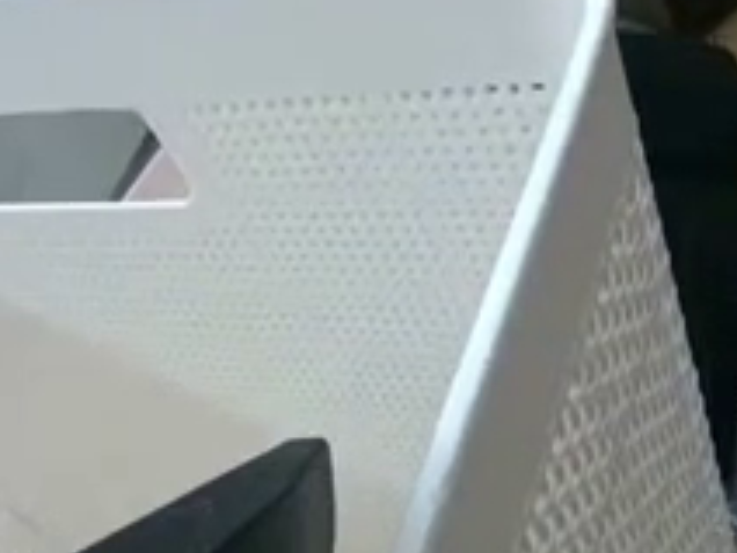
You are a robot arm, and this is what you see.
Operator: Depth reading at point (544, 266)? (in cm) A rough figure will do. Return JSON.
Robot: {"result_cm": 12}
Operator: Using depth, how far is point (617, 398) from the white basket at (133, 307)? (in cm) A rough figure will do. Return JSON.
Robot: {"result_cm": 15}
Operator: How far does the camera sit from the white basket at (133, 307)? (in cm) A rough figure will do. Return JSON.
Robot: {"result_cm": 28}
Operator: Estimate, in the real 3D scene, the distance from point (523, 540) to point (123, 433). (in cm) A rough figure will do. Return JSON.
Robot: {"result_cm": 22}
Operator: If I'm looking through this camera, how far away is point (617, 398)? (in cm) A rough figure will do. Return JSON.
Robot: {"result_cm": 15}
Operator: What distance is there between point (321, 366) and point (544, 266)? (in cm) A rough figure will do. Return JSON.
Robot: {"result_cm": 15}
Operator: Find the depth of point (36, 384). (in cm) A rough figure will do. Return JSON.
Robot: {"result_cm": 33}
